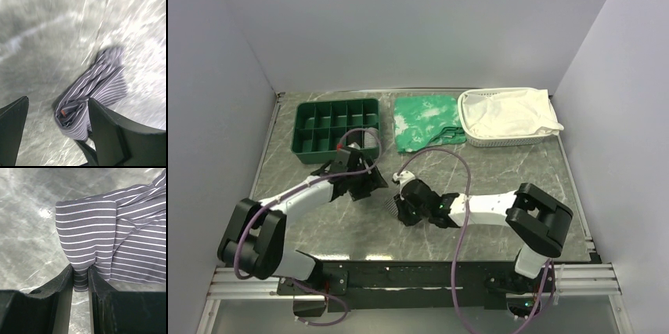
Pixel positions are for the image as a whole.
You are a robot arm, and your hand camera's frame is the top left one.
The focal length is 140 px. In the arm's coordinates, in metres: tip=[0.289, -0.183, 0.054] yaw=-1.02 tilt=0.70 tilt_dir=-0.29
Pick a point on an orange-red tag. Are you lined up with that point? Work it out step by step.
Orange-red tag: at (62, 113)
Where the gripper would land if lowered straight down: (42, 85)
Gap right in the picture ~ 0.027 m
Gap up in the picture ~ -0.050 m
Picture right, in the arm's axes = (cos(yaw), sin(yaw)) = (cos(-1.02), sin(-1.02)) = (0.523, -0.852)
Picture up, in the arm's axes = (-sin(yaw), cos(yaw)) = (0.852, 0.523)
Move = gap right * picture right + gap up * picture up = 0.027 * (0.523, -0.852) + (-0.050) * (0.852, 0.523) = (-0.028, -0.049) m
Goal = tip + move = (0.289, -0.183) + (-0.028, -0.049) = (0.261, -0.232) m
Distance to move = sqrt((-0.028)**2 + (-0.049)**2) = 0.056 m
Lined up (within 0.02 m)? 0.056 >= 0.02, so no
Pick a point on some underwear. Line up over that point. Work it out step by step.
Underwear: at (95, 93)
Where the gripper would land if lowered straight down: (42, 85)
Gap right in the picture ~ 0.087 m
Gap up in the picture ~ -0.030 m
Picture right, in the arm's axes = (cos(yaw), sin(yaw)) = (cos(-1.02), sin(-1.02)) = (0.523, -0.852)
Picture up, in the arm's axes = (-sin(yaw), cos(yaw)) = (0.852, 0.523)
Move = gap right * picture right + gap up * picture up = 0.087 * (0.523, -0.852) + (-0.030) * (0.852, 0.523) = (0.020, -0.090) m
Goal = tip + move = (0.289, -0.183) + (0.020, -0.090) = (0.309, -0.273) m
Distance to move = sqrt(0.020**2 + (-0.090)**2) = 0.092 m
Lined up already (within 0.02 m)? 0.092 >= 0.02, so no
